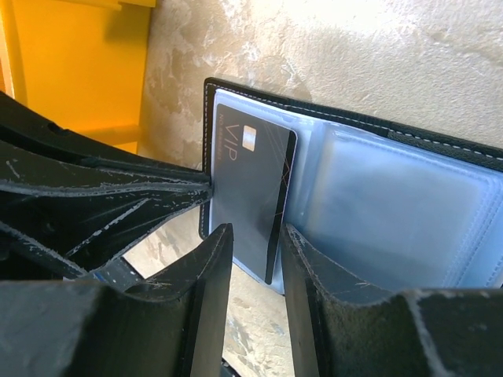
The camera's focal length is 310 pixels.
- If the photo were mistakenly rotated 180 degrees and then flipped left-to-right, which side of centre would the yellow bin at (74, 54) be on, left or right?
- Left
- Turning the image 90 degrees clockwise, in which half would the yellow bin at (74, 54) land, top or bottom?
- Top
